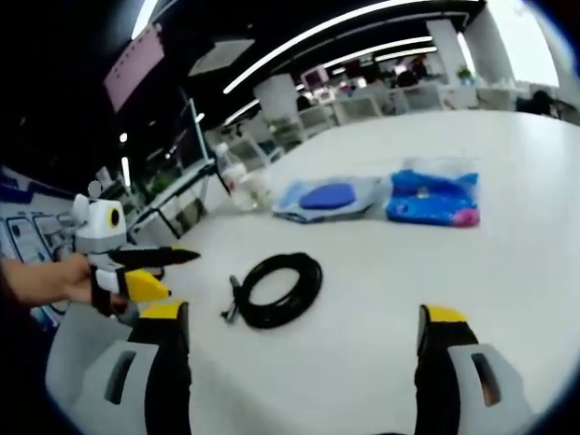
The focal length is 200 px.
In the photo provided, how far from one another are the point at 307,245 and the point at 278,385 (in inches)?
7.47

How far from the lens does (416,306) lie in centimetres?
13.4

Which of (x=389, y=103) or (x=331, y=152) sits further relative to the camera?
(x=389, y=103)

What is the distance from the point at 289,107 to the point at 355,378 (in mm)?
5777

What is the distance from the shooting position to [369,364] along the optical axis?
0.373 feet

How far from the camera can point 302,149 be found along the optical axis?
2.798 ft

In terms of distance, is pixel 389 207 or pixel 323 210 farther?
pixel 323 210

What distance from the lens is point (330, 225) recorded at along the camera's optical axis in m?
0.294

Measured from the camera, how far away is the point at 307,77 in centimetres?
287.9

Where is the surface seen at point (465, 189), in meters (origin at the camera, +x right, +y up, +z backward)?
(0.225, 0.036, -0.178)

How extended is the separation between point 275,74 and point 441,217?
5712 millimetres

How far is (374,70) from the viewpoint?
222.2 centimetres

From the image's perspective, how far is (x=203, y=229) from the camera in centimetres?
54.1

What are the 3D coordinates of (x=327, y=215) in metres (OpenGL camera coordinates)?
(0.058, 0.004, -0.303)

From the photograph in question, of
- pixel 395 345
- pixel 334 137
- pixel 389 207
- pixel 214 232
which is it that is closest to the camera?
pixel 395 345

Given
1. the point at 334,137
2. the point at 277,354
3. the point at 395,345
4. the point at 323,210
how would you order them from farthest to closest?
the point at 334,137
the point at 323,210
the point at 277,354
the point at 395,345

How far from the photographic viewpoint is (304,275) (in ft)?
0.713

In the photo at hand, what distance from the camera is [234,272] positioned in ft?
0.978

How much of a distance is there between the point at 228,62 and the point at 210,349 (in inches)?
152.81

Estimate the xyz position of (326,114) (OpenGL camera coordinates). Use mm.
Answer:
(507, 1486, -2539)

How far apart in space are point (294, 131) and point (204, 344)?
3.355 metres

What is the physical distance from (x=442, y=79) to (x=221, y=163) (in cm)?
561.2

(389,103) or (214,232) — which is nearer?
(214,232)
